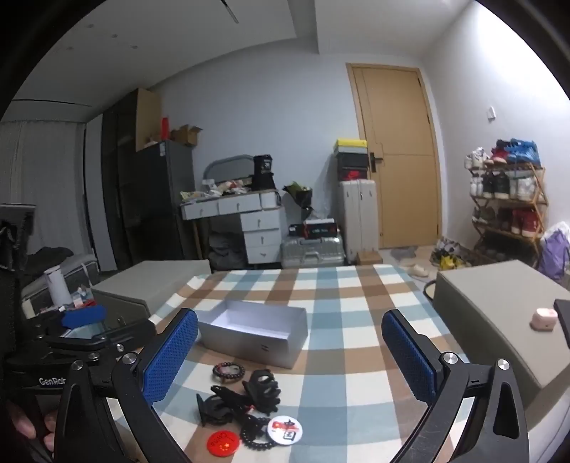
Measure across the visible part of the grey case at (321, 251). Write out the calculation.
Physical size ≈ 46.8 cm
Edge pixels: (281, 252), (344, 251)
Size in the image = √((344 - 281)² + (252 - 251)²) = 63 px
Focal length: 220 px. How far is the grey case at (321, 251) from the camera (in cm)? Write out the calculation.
Distance from the camera = focal length · physical size / size in the image = 220 · 46.8 / 63 = 163.4 cm
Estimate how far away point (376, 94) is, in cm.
183.2
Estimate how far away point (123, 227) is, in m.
2.13
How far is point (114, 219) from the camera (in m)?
2.13
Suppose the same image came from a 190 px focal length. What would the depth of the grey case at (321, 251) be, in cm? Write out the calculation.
Distance from the camera = focal length · physical size / size in the image = 190 · 46.8 / 63 = 141.1 cm
